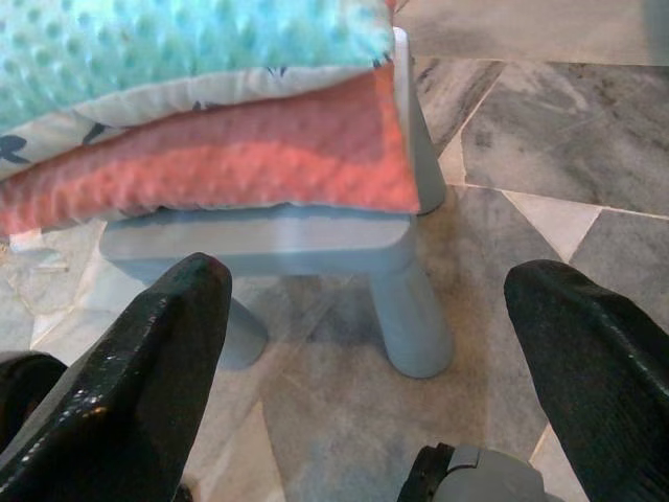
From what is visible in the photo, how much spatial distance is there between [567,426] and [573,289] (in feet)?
0.083

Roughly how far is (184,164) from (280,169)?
0.267 feet

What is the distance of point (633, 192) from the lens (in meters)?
0.645

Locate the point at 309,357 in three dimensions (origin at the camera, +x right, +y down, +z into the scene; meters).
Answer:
(-0.036, 0.161, 0.636)

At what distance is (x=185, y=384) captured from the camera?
7.2 centimetres

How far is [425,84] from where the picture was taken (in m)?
0.867

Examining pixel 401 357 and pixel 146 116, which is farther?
pixel 401 357

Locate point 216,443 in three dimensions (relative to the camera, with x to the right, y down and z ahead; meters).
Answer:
(-0.166, 0.276, 0.603)

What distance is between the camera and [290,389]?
61.7 centimetres

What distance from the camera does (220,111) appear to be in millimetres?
322

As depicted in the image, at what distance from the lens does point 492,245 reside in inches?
25.89

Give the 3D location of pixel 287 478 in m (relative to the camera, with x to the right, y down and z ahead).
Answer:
(-0.060, 0.299, 0.554)

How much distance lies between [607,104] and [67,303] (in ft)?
3.478

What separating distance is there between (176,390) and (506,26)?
1.038 metres

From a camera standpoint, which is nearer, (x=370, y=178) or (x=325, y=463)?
(x=370, y=178)

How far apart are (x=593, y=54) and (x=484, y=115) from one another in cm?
24.1

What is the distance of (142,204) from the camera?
1.220 feet

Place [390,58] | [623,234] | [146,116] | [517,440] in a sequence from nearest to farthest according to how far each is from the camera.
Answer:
[390,58]
[146,116]
[517,440]
[623,234]

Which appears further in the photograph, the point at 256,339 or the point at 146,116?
the point at 256,339

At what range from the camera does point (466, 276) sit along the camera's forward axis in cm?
64.0

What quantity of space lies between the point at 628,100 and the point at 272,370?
75.4 centimetres

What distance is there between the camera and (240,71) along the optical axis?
256 mm

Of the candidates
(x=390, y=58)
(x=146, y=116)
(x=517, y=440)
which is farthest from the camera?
(x=517, y=440)
